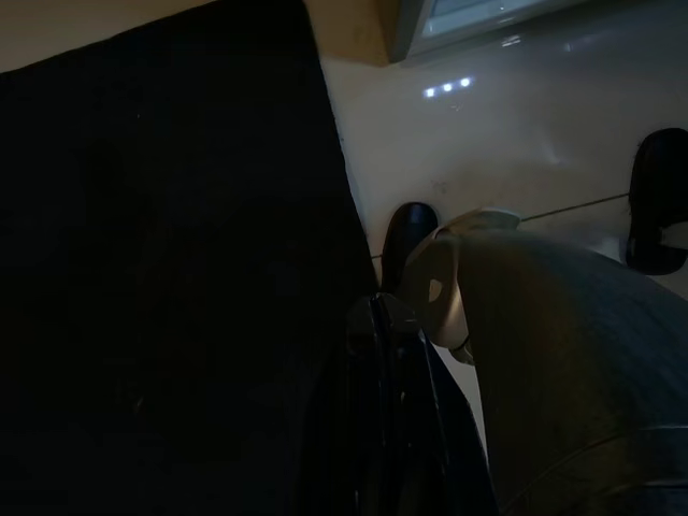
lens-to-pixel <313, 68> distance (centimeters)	57.5
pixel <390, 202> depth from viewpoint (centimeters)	58.7
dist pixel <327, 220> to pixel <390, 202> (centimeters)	8.8
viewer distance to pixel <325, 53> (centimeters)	57.3
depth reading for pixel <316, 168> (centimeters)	58.5
